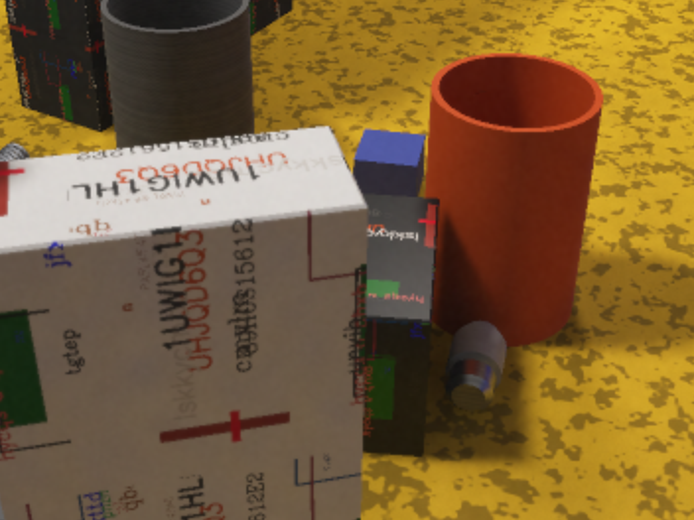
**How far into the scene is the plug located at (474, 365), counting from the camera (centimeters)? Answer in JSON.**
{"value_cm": 43.1}

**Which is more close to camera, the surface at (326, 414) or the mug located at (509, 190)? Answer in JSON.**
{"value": "surface at (326, 414)"}

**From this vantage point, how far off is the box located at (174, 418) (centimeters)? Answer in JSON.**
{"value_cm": 26.4}

